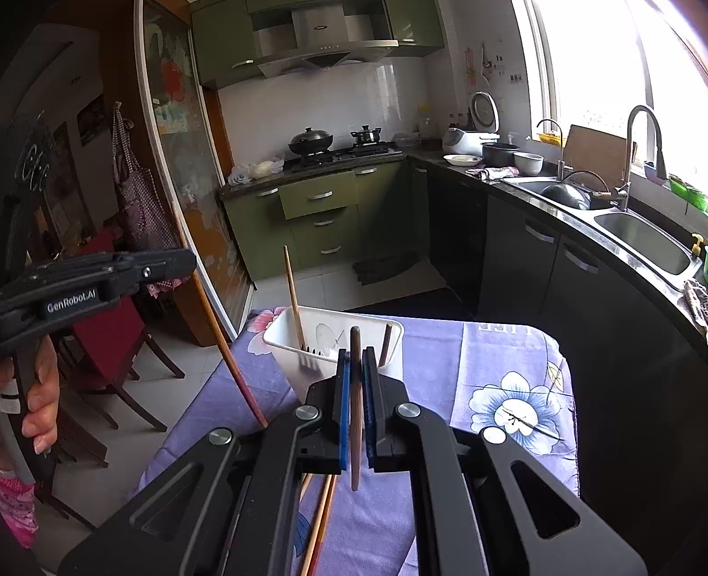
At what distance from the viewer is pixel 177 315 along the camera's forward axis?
1997 mm

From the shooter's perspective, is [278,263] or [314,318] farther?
[278,263]

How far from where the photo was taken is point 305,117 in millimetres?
1910

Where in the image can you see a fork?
(309,350)

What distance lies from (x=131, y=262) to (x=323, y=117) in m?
2.289

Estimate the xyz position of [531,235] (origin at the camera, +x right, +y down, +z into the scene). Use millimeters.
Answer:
(590, -176, 770)

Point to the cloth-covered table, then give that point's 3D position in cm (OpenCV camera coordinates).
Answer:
(500,355), at (24.5, 11.1, 40.3)

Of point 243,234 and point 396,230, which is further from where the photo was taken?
point 396,230

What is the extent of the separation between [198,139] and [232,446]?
192.8 centimetres

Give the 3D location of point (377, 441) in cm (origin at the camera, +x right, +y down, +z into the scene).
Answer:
(0.7, 4.4, 7.0)

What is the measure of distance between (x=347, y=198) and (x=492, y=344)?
1.476 metres

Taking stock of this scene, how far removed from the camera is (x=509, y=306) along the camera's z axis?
3.325 ft

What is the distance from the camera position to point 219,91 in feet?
5.342

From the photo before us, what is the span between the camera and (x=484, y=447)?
0.060 meters

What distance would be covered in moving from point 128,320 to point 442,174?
5.934 ft

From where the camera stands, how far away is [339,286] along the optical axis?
6.463 feet

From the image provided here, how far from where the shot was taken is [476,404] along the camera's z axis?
34.2cm

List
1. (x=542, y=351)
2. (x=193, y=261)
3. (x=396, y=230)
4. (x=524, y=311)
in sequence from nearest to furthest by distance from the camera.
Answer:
1. (x=193, y=261)
2. (x=542, y=351)
3. (x=524, y=311)
4. (x=396, y=230)

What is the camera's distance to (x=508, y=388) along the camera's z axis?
1.147 feet
